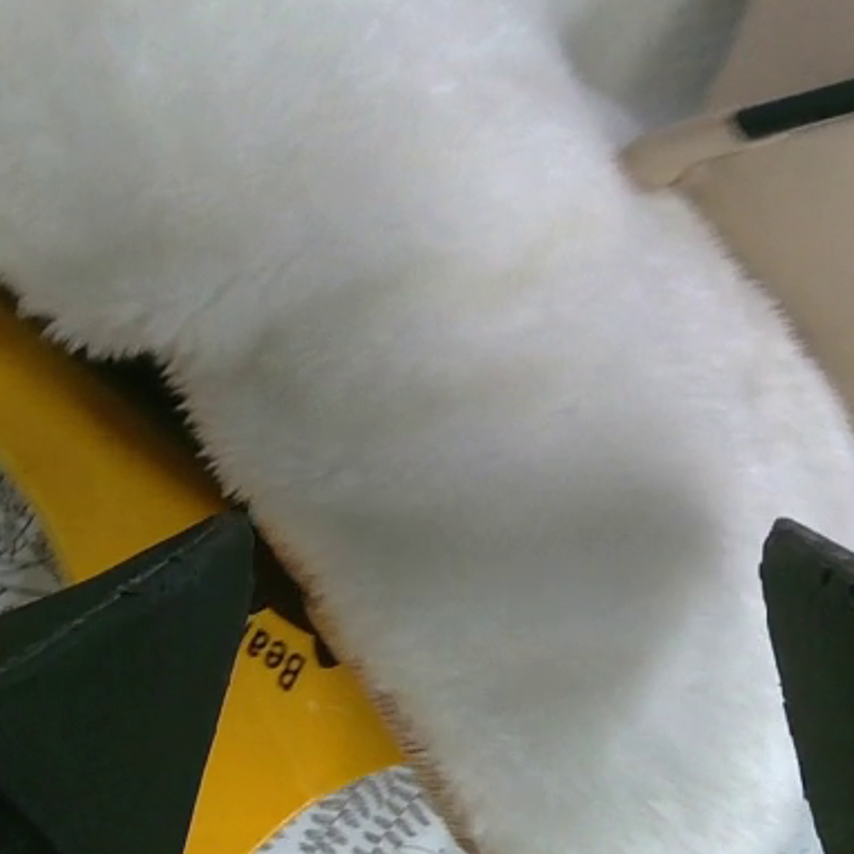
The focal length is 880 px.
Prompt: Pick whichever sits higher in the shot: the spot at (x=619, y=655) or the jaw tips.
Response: the jaw tips

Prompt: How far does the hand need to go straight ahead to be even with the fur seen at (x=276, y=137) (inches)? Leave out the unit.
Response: 2.0

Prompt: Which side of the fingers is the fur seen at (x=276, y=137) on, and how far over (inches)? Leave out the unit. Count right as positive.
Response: -1.5

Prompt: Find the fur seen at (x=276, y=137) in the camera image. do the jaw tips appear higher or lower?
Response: lower

